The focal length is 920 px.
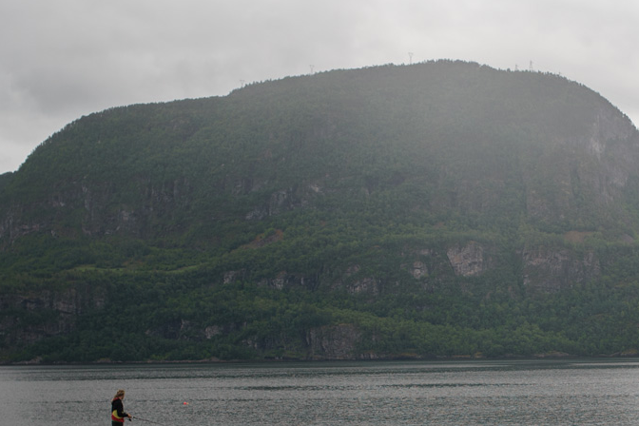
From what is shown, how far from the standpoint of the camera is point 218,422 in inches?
2594

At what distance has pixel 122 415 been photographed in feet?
98.6

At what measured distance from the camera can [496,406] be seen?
76780mm

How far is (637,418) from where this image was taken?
6521 cm

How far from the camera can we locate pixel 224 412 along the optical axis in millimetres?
75419

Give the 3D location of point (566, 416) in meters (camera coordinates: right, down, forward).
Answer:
(18.10, 15.02, 66.65)

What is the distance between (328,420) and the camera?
66029 mm

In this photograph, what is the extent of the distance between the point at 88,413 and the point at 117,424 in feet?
165

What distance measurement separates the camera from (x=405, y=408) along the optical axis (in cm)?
7651

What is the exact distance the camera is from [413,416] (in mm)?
68179

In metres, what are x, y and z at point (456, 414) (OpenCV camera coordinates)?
(10.52, 15.46, 69.69)

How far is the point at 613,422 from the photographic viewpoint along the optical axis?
62.4 m

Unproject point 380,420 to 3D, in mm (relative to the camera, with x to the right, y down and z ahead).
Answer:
(4419, 15019, 65602)
